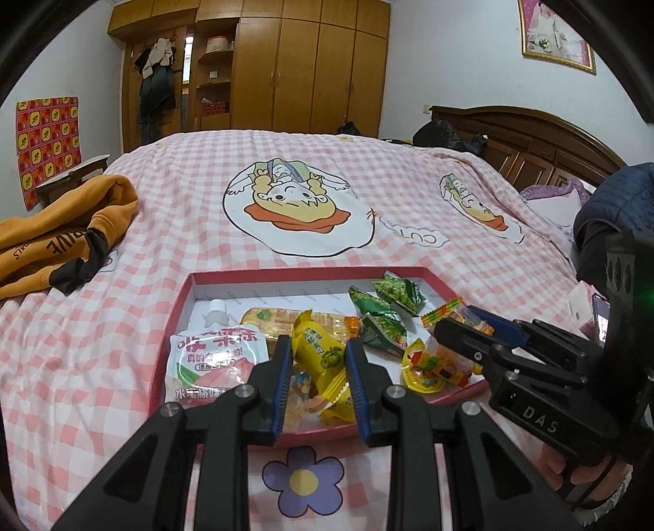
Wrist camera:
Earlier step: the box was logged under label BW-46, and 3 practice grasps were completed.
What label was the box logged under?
The box was logged under label BW-46.
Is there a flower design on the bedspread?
Yes, a purple flower with a yellow centre is on the bedspread.
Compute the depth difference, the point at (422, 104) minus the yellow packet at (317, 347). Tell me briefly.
Close to 161.9 centimetres.
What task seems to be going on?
Grippers seem to be picking up or sorting snack packets in a shallow box on a bed.
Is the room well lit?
Yes, the room is lit brightly enough to see the bed and snacks clearly.
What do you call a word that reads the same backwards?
It is called a palindrome.
